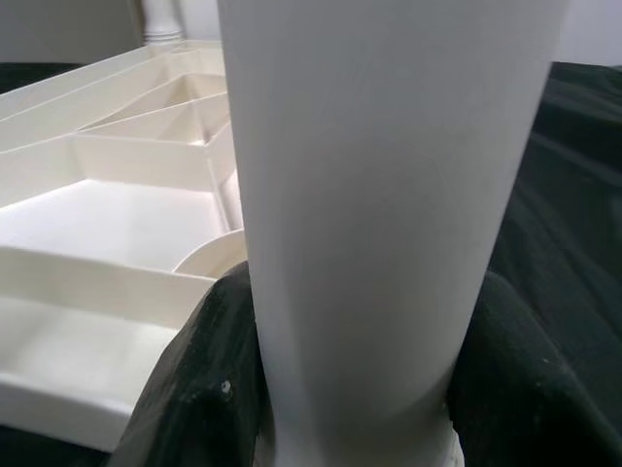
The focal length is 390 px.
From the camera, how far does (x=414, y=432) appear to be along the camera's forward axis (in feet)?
0.213

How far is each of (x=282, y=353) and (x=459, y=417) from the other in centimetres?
3.2

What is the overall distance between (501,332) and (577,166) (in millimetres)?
284

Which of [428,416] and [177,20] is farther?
[177,20]

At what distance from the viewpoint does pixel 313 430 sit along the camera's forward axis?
0.066 metres

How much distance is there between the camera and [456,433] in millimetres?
71

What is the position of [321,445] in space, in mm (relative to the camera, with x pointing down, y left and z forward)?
(37, -2, 67)

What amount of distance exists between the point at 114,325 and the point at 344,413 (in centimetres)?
14.3

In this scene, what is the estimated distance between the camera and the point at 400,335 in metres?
0.054

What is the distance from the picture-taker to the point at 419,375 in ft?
0.192

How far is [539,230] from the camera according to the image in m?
0.223

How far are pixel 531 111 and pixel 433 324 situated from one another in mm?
32

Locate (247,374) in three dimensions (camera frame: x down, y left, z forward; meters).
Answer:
(0.022, 0.009, 0.060)

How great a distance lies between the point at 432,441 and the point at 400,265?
3.8cm

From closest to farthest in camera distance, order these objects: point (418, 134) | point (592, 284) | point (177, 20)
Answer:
point (418, 134)
point (592, 284)
point (177, 20)

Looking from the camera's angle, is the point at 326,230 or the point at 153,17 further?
the point at 153,17

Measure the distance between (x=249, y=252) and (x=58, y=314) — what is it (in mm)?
160

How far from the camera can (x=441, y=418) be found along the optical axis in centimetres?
6.8

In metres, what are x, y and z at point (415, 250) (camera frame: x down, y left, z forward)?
(0.003, -0.014, 0.050)

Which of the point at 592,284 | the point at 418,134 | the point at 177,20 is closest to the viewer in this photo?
the point at 418,134

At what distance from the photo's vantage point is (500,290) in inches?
2.56

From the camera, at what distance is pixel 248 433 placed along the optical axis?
0.062m

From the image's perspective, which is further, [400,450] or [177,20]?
[177,20]
